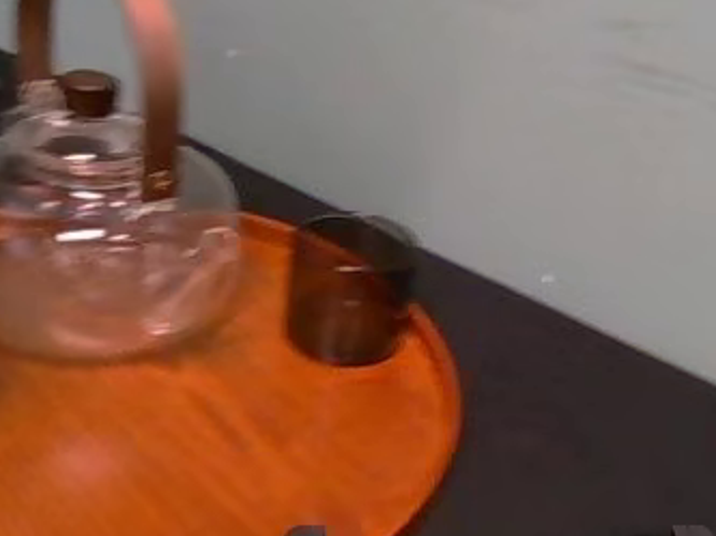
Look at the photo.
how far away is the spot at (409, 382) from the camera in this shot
17.4 in
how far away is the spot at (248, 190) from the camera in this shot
25.1 in
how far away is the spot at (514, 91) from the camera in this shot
20.9 in
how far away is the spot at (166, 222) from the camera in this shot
16.0 in
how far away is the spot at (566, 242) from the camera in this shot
21.1 in
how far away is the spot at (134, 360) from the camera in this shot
16.9 in
